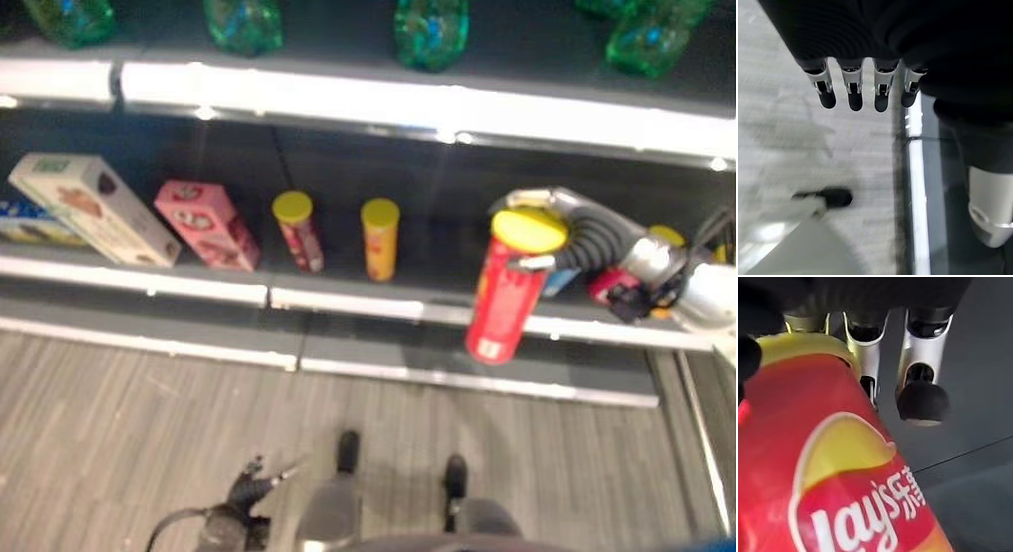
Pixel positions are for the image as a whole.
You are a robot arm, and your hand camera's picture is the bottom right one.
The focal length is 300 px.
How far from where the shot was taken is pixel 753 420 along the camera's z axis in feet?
0.273

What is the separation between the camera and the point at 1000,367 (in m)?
0.394

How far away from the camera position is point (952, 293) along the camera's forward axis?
8.8cm

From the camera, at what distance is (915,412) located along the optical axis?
0.124 metres

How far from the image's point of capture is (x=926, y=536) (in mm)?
99

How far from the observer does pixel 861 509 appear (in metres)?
0.087

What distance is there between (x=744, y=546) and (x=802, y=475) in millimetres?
26

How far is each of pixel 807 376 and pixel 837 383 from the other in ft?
0.034

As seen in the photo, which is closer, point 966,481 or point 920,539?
point 920,539

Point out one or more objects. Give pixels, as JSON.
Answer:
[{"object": "red can", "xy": [852, 544]}]

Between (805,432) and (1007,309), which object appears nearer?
(805,432)

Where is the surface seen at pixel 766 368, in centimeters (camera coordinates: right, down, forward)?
(-3.3, -1.4, 8.8)

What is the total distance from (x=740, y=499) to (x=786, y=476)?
0.014 m

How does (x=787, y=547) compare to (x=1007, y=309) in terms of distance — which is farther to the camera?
(x=1007, y=309)

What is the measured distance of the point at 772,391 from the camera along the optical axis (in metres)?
0.088

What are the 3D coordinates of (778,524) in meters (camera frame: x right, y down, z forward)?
(-0.026, 0.030, 0.078)

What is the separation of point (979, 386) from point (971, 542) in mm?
282

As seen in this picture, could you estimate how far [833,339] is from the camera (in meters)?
0.108
